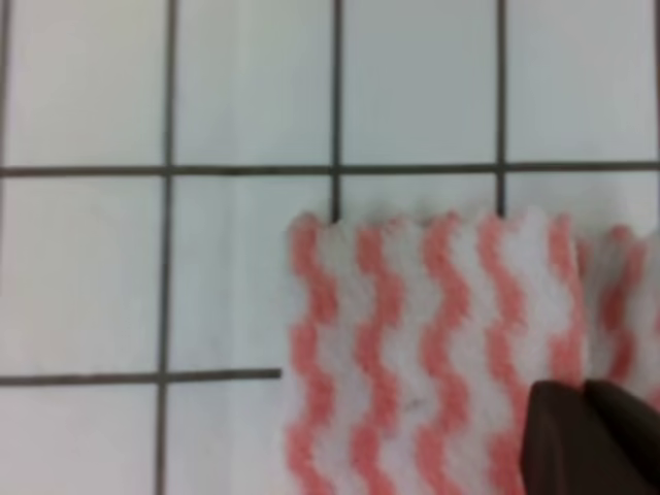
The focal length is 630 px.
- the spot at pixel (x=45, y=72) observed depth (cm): 16.1
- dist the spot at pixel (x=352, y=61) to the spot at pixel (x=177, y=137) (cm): 5.0
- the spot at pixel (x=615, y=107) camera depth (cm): 16.9
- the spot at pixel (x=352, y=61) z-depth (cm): 16.6
